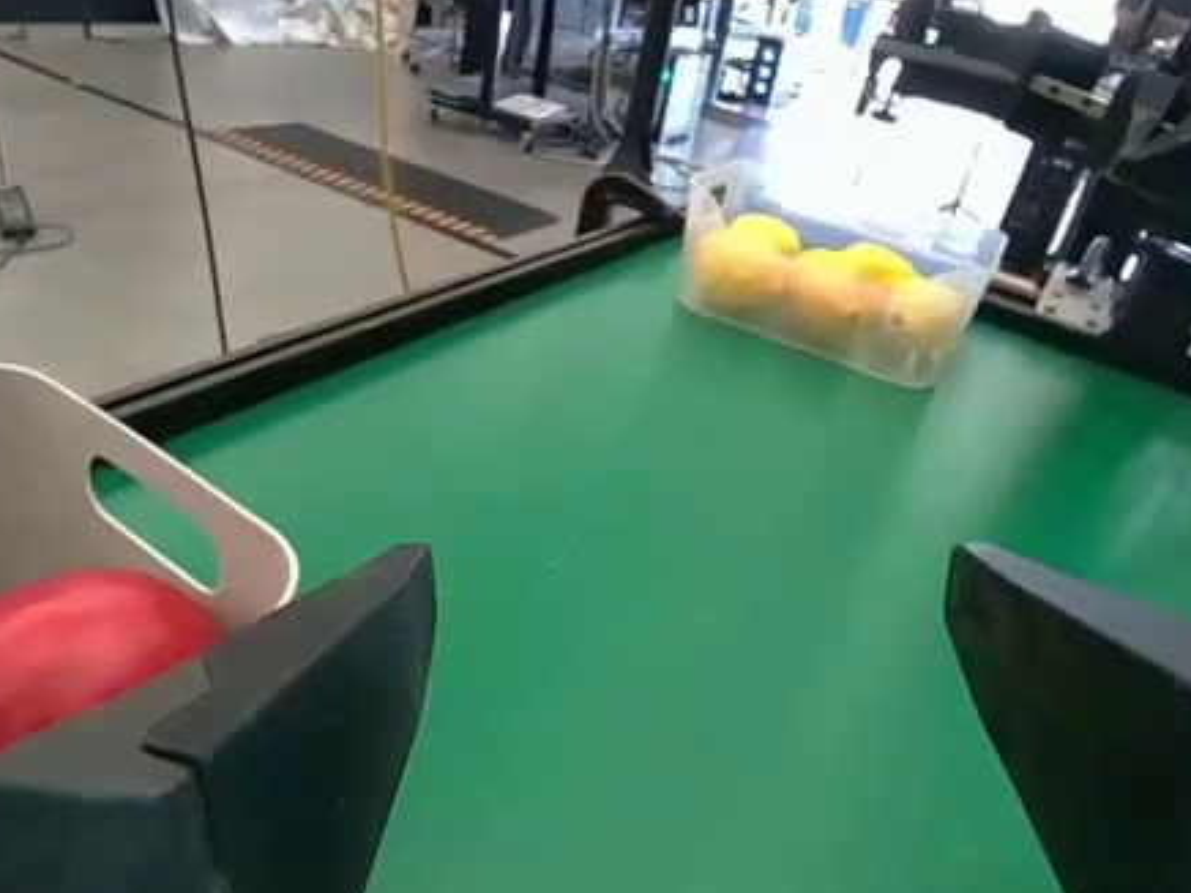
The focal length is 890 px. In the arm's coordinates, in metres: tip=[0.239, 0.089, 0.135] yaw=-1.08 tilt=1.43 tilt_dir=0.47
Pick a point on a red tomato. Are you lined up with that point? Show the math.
Red tomato: at (80, 632)
Spot straight below the gripper: below the picture
Gap right in the picture ≈ -0.111 m
Gap up in the picture ≈ 0.056 m
Picture right, in the arm's axes = (cos(yaw), sin(yaw)) = (cos(-1.08), sin(-1.08)) = (0.471, -0.882)
Picture up, in the arm's axes = (-sin(yaw), cos(yaw)) = (0.882, 0.471)
Move = gap right × picture right + gap up × picture up = -0.111 × (0.471, -0.882) + 0.056 × (0.882, 0.471) = (-0.003, 0.124) m
New position = tip + move = (0.239, 0.089) + (-0.003, 0.124) = (0.236, 0.213) m
Length of the move = √((-0.003)² + 0.124²) = 0.124 m
Lined up (within 0.02 m)? 0.124 ≥ 0.02, so no
